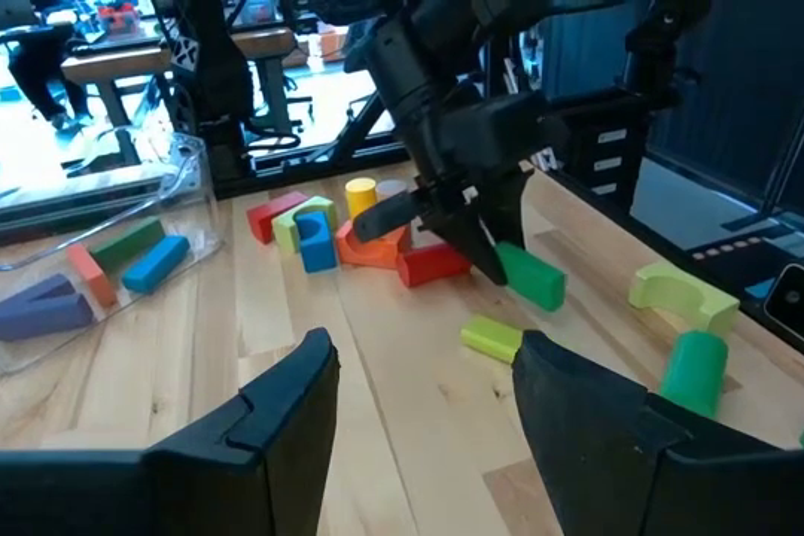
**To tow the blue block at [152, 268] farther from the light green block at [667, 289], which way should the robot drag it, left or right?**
Left.

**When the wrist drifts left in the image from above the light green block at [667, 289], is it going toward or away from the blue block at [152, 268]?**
Toward.

